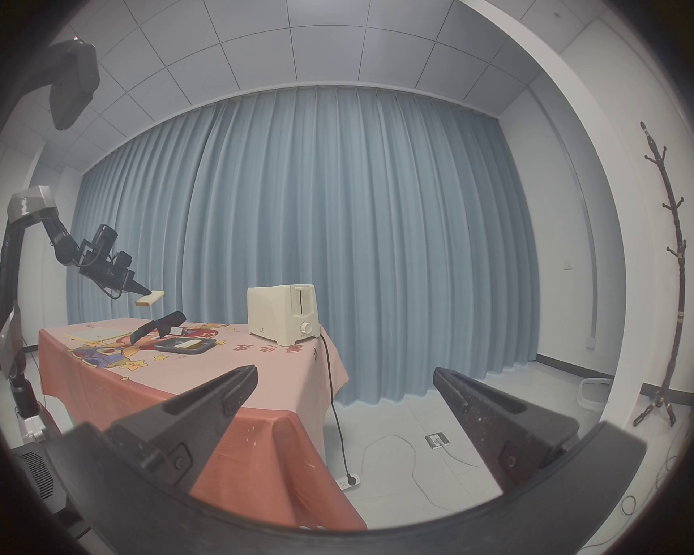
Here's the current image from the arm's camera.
Tell me the distance from the viewpoint to the point at [288, 132].
A) 1.8 m
B) 1.3 m
Answer: B
Which is the far one, the point at [306, 386] or the point at [434, 308]?
A) the point at [306, 386]
B) the point at [434, 308]
Answer: B
I want to know how far the point at [326, 171] is from the camera.
A) 0.1 m
B) 0.3 m
C) 0.6 m
D) 1.3 m
Answer: D
distance camera the point at [395, 268]
A) 1.3 m
B) 0.6 m
Answer: A
